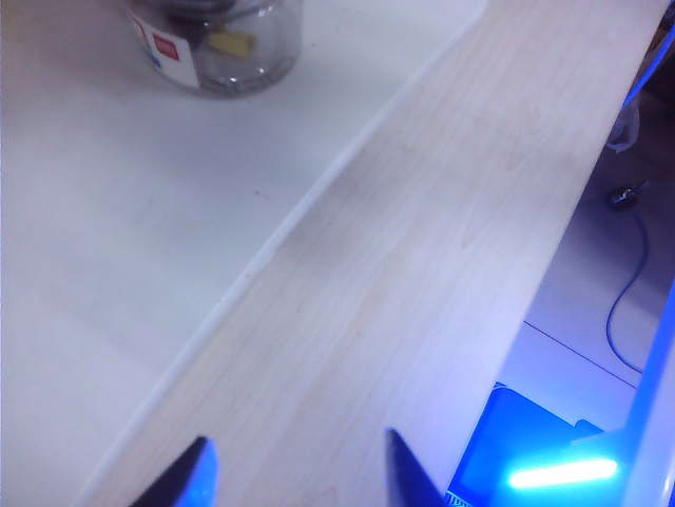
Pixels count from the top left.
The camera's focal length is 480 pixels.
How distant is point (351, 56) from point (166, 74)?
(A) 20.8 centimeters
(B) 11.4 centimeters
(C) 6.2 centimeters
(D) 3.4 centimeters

(B)

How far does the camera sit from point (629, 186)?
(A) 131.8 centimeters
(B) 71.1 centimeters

(A)

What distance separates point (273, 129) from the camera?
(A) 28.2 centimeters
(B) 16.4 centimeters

(A)

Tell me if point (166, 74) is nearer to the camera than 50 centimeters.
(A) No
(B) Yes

(B)

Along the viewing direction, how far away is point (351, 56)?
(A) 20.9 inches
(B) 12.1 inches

(B)

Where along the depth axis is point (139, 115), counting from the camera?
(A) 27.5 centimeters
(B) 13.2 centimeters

(A)

